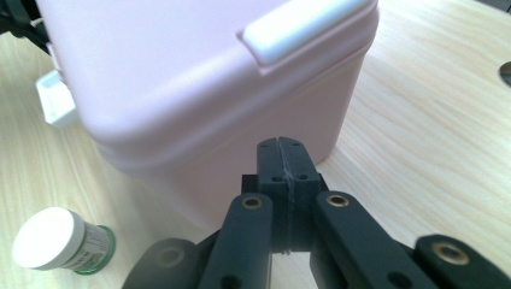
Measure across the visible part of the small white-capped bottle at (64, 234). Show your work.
Physical span: about 3.9 cm
Edge pixels: (61, 268), (68, 209)
Apparent span = sqrt((68 - 61)^2 + (268 - 209)^2) = 59 px
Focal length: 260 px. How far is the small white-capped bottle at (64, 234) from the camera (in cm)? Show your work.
Distance from the camera = focal length * physical span / apparent span = 260 * 3.9 / 59 = 17.2 cm
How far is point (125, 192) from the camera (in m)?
0.250
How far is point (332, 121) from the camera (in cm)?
18.7
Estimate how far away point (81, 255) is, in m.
0.190
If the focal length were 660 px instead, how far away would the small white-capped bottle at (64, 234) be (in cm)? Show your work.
Distance from the camera = focal length * physical span / apparent span = 660 * 3.9 / 59 = 43.6 cm
